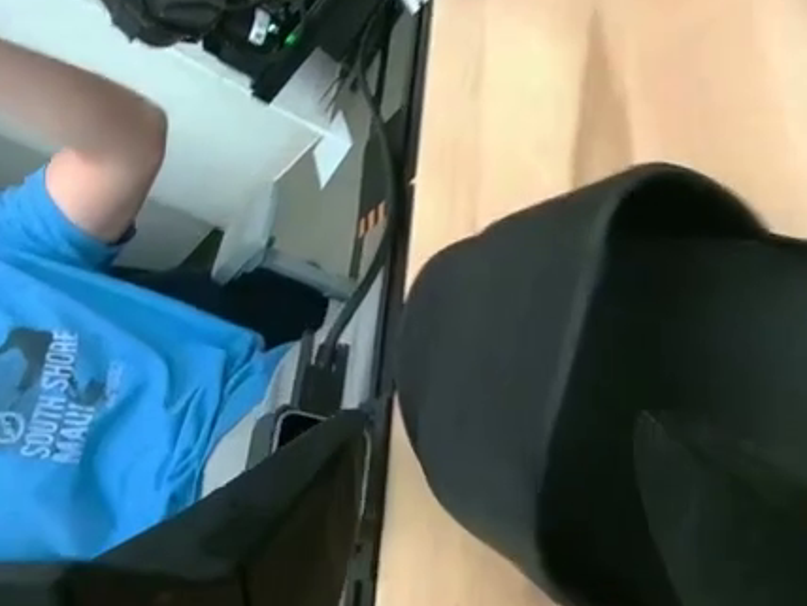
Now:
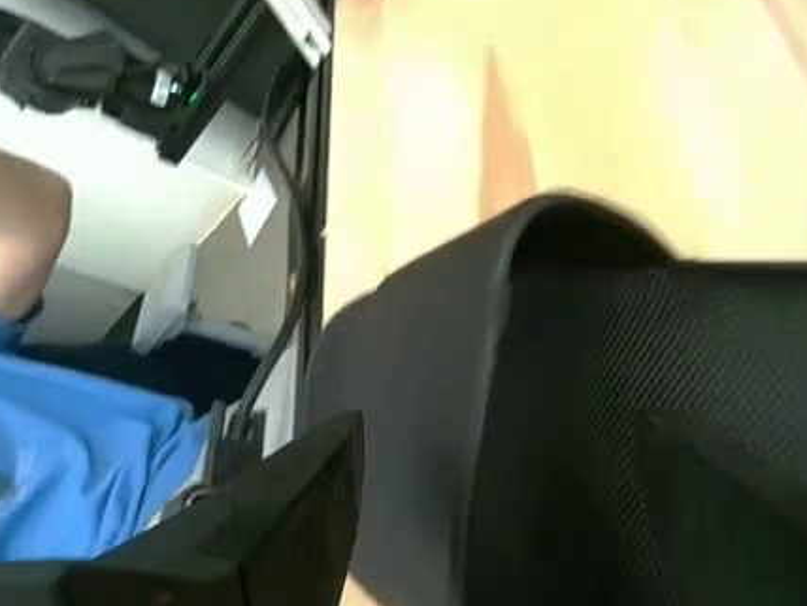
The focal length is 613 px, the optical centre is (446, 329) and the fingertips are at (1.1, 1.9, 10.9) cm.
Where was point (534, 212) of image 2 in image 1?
[634, 181]
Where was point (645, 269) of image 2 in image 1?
[743, 241]
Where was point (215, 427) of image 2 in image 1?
[303, 354]
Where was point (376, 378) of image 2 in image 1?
[467, 327]
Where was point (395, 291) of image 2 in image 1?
[496, 241]
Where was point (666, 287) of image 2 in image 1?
[760, 264]
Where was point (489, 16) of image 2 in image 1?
out of view
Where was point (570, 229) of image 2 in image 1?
[668, 199]
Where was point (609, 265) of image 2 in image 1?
[707, 234]
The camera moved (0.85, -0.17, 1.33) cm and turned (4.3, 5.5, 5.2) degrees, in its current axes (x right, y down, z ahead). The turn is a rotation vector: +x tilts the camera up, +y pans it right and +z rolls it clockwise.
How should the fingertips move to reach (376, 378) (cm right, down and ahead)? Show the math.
Match in image 1: (467, 327)
Lens distortion: small
Without the rotation = (467, 327) rotated by (-4.3, -5.5, -5.2) degrees = (410, 374)
Shift in x = 410 - 376 = 34 px
Pixels from centre = 410 - 446 = -36 px
Depth = (focal length * move right - pixels from centre * move ahead) / shift = (613 * 0.85 - (-36) * 1.33) / 34 = (521.05 - (-47.88)) / 34 = 568.93 / 34 = 16.7 cm
Right of the camera = (x - centre x) * depth / focal length = (376 - 446) * 16.7 / 613 = -1.9 cm
Down from the camera = (y - centre y) * depth / focal length = (378 - 329) * 16.7 / 613 = 1.3 cm
Offset = (right, down, depth) - fingertips = (-1.9, 1.3, 16.7) - (1.1, 1.9, 10.9) = (-3.0, -0.6, 5.8) cm
If I closed now, would that point be between the fingertips? no
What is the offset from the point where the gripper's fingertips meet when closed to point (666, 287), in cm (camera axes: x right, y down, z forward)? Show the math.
Match in image 1: (760, 264)
Lens distortion: small, but the point shifts too little to triangulate reliably
Depth by eye ≈ 12.4 cm
Right of the camera = (x - centre x) * depth / focal length = (666 - 446) * 12.4 / 613 = 4.5 cm
Down from the camera = (y - centre y) * depth / focal length = (287 - 329) * 12.4 / 613 = -0.8 cm
Offset = (right, down, depth) - fingertips = (4.5, -0.8, 12.4) - (1.1, 1.9, 10.9) = (3.4, -2.7, 1.5) cm
If I closed now, would that point be between the fingertips? no
